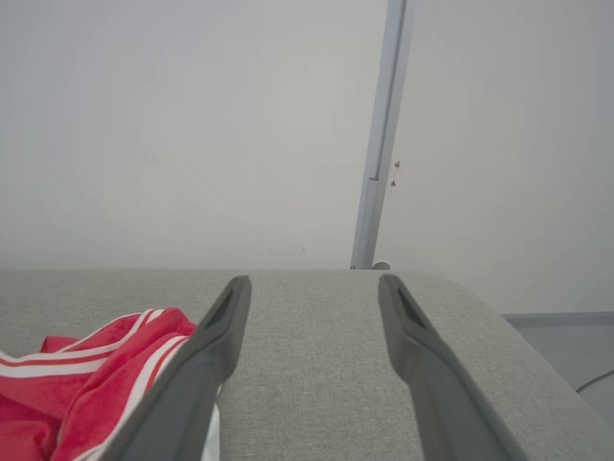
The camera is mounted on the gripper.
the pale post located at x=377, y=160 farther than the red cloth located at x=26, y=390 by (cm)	42
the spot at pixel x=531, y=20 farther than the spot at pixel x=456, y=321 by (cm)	18
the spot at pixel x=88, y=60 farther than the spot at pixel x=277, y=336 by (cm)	13
